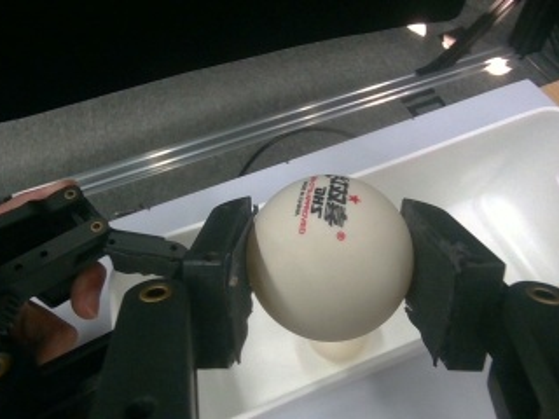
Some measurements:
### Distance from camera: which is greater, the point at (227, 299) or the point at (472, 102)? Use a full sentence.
Of the point at (227, 299) and the point at (472, 102), the one sitting further away is the point at (472, 102).

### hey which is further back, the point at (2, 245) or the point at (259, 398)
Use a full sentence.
Checking the point at (2, 245) against the point at (259, 398), the farther from the camera turns out to be the point at (259, 398).

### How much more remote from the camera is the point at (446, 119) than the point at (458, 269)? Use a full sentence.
Compared with the point at (458, 269), the point at (446, 119) is farther from the lens by 283 mm.

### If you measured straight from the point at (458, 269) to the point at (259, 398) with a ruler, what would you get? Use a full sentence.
The straight-line distance between the point at (458, 269) and the point at (259, 398) is 212 mm.

